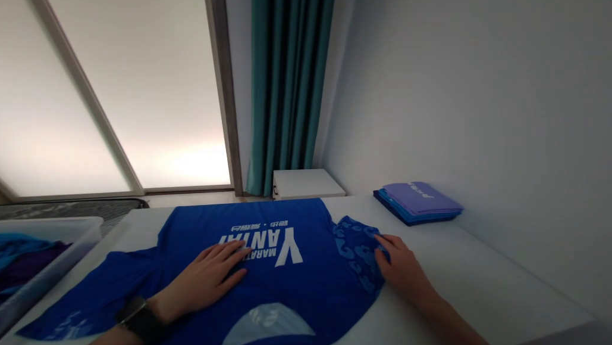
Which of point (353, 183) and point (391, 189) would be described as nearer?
point (391, 189)

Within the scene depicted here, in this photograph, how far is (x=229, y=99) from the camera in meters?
1.14

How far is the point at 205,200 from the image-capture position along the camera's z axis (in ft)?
5.88

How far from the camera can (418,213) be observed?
0.54 meters

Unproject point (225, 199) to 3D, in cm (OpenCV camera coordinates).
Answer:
(-83.3, 36.0, 191.6)

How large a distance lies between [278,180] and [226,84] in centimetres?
89.2

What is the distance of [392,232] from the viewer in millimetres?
561

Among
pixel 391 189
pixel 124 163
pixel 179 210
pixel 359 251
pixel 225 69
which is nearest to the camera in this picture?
pixel 359 251

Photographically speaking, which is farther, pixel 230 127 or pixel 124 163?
pixel 124 163

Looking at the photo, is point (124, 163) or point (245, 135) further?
point (124, 163)

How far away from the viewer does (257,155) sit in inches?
53.28

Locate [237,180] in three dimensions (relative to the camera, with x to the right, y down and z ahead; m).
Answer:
(-0.608, 0.090, 1.636)

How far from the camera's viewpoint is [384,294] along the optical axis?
1.209 ft

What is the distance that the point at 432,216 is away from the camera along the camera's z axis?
1.838 ft

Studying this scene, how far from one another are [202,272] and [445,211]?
2.062 ft

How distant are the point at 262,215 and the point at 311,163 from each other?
3.361 ft

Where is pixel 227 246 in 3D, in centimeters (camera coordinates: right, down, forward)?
(-16.7, 20.7, 40.4)

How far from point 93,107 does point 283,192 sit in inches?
57.51

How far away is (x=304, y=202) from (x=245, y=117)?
3.047 feet

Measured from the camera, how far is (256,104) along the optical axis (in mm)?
1097

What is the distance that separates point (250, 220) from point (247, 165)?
1032 millimetres

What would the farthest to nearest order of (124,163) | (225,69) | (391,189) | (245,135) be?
(124,163) → (245,135) → (225,69) → (391,189)

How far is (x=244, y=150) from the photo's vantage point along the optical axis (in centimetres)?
138.8
